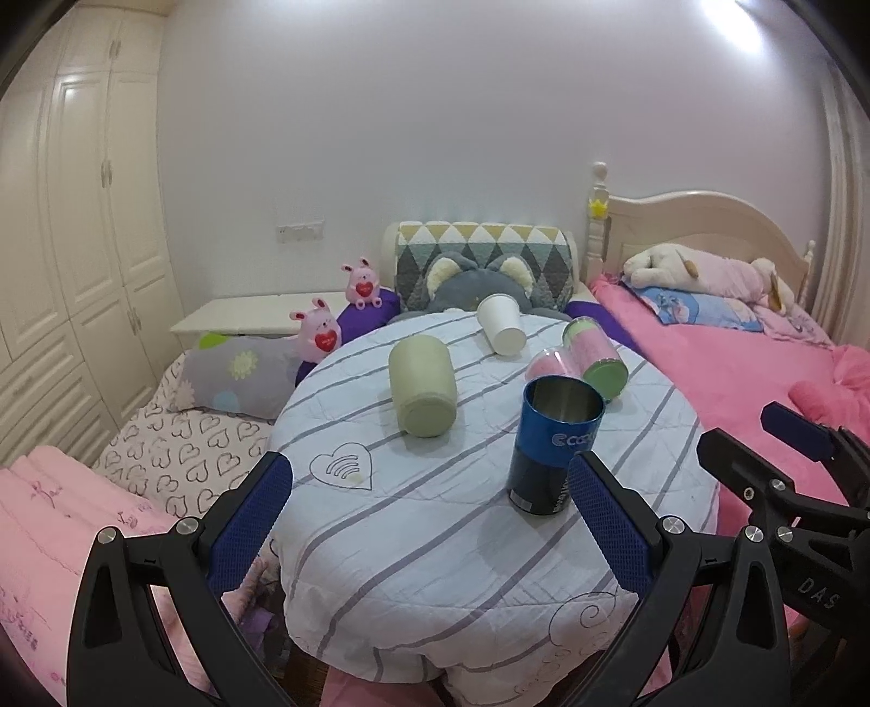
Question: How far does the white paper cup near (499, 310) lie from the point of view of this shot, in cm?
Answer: 50.7 cm

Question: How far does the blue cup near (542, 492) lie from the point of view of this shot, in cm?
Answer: 24.2 cm

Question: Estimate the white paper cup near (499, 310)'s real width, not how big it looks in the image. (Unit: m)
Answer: 0.061 m

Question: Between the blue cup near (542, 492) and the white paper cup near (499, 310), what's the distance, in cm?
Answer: 32.0 cm

